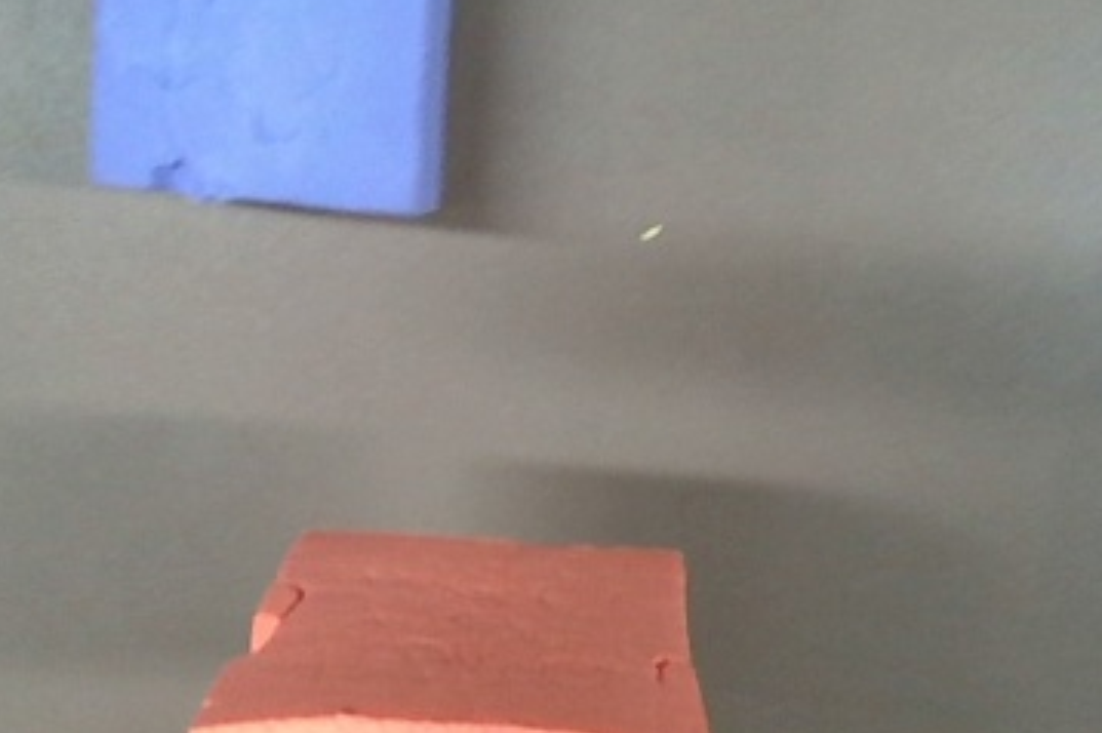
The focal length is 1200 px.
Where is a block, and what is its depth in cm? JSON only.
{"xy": [272, 1], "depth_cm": 21.6}
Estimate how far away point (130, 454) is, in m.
0.29
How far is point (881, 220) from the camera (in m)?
0.28
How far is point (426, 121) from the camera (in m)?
0.22
